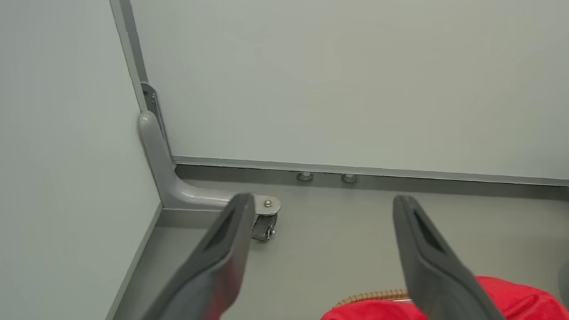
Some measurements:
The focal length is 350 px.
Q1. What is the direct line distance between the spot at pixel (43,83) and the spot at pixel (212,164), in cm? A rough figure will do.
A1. 42 cm.

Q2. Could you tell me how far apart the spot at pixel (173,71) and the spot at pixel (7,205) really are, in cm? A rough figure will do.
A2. 38 cm.

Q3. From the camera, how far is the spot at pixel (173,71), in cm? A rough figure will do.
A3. 62 cm.

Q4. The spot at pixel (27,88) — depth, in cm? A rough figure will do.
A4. 32 cm.

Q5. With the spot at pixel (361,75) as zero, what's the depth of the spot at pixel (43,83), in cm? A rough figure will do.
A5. -27 cm.

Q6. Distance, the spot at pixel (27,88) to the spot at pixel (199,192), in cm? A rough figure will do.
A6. 34 cm.

